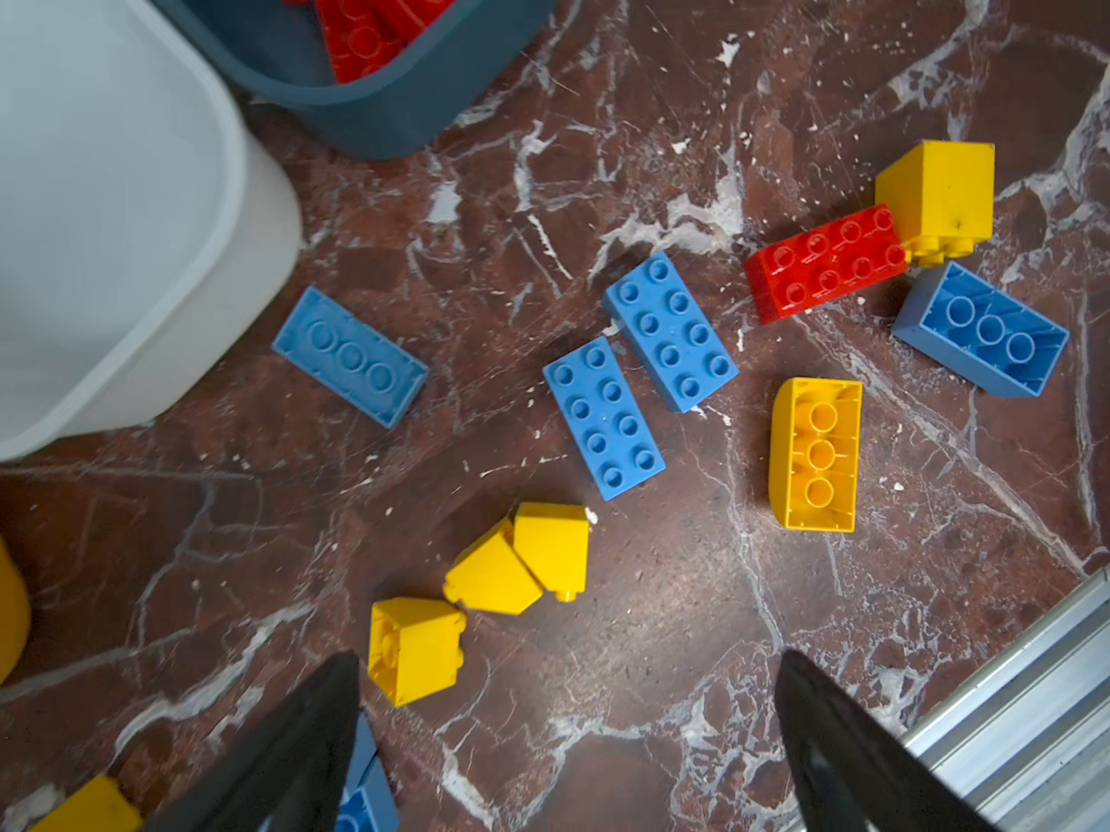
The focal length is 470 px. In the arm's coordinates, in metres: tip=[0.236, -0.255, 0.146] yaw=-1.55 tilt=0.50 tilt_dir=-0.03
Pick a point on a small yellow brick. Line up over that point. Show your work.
Small yellow brick: pixel (549, 527)
Where the gripper would land: (556, 551)
Error right in the picture ≈ -0.003 m
Error up in the picture ≈ 0.010 m
Picture right, in the arm's axes = (cos(yaw), sin(yaw)) = (cos(-1.55), sin(-1.55)) = (0.021, -1.000)
Picture up, in the arm's axes = (-sin(yaw), cos(yaw)) = (1.000, 0.021)
Move = error right × picture right + error up × picture up = -0.003 × (0.021, -1.000) + 0.010 × (1.000, 0.021) = (0.010, 0.003) m
New position = tip + move = (0.236, -0.255) + (0.010, 0.003) = (0.246, -0.252) m
Distance to move = √(0.010² + 0.003²) = 0.010 m
Lined up before moving (within 0.02 m)? 0.010 < 0.02, so yes
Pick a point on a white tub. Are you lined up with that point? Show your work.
White tub: pixel (105, 220)
Where the gripper would land: (556, 551)
Error right in the picture ≈ -0.211 m
Error up in the picture ≈ 0.142 m
Picture right, in the arm's axes = (cos(yaw), sin(yaw)) = (cos(-1.55), sin(-1.55)) = (0.021, -1.000)
Picture up, in the arm's axes = (-sin(yaw), cos(yaw)) = (1.000, 0.021)
Move = error right × picture right + error up × picture up = -0.211 × (0.021, -1.000) + 0.142 × (1.000, 0.021) = (0.138, 0.214) m
New position = tip + move = (0.236, -0.255) + (0.138, 0.214) = (0.374, -0.041) m
Distance to move = √(0.138² + 0.214²) = 0.255 m
Lined up (within 0.02 m)? 0.255 ≥ 0.02, so no
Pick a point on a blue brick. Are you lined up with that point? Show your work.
Blue brick: pixel (327, 342)
Where the gripper would land: (556, 551)
Error right in the picture ≈ -0.105 m
Error up in the picture ≈ 0.087 m
Picture right, in the arm's axes = (cos(yaw), sin(yaw)) = (cos(-1.55), sin(-1.55)) = (0.021, -1.000)
Picture up, in the arm's axes = (-sin(yaw), cos(yaw)) = (1.000, 0.021)
Move = error right × picture right + error up × picture up = -0.105 × (0.021, -1.000) + 0.087 × (1.000, 0.021) = (0.085, 0.107) m
New position = tip + move = (0.236, -0.255) + (0.085, 0.107) = (0.321, -0.148) m
Distance to move = √(0.085² + 0.107²) = 0.137 m
Lined up (within 0.02 m)? 0.137 ≥ 0.02, so no
